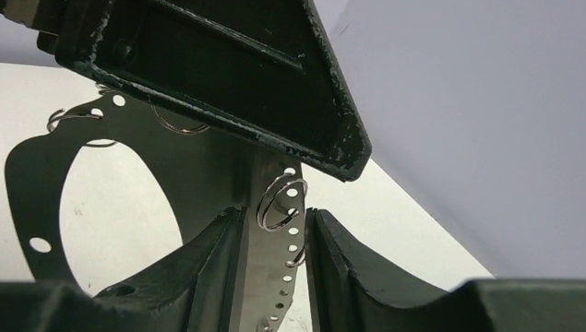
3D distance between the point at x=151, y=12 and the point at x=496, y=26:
27.7 inches.
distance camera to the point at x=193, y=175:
6.0 inches.
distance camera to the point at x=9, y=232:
13.5 inches.
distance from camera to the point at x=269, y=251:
5.9 inches.
